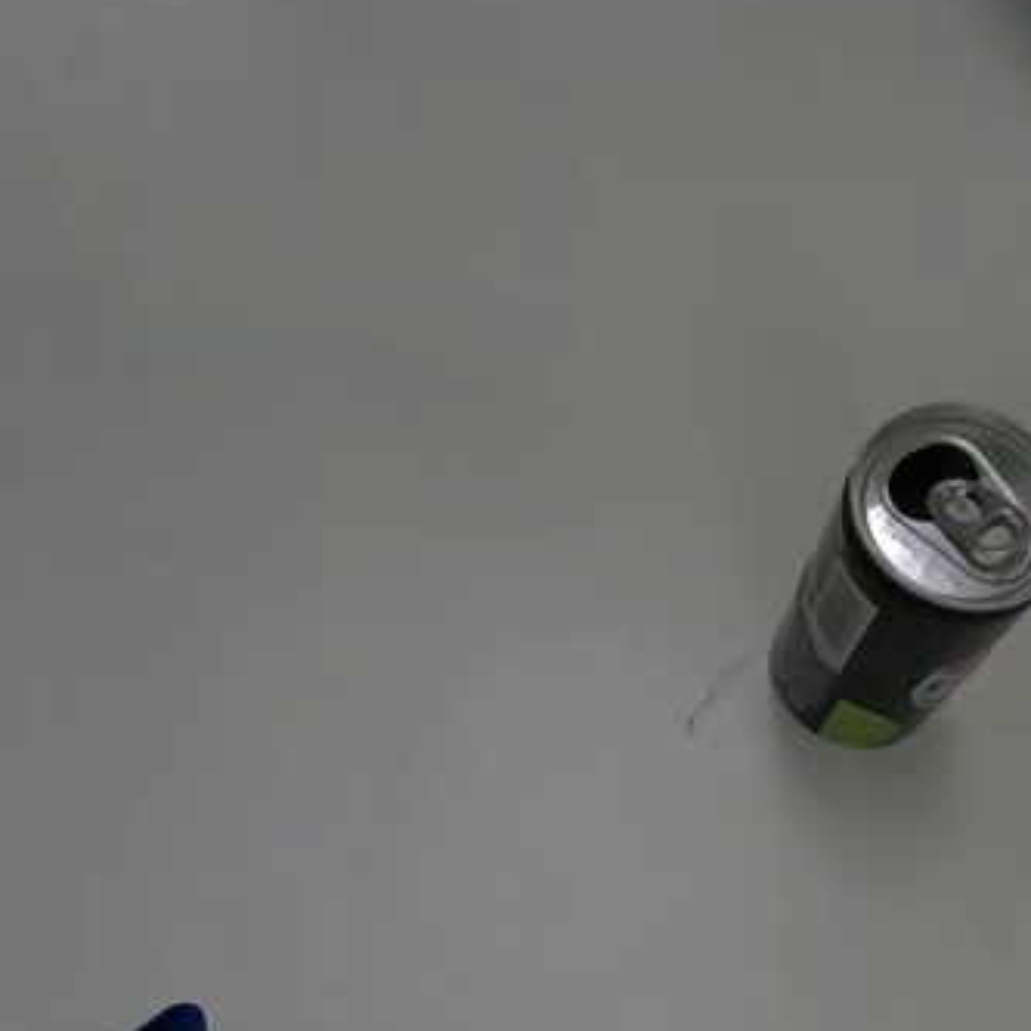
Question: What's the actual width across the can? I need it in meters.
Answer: 0.050 meters

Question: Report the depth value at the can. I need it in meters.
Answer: 0.265 meters

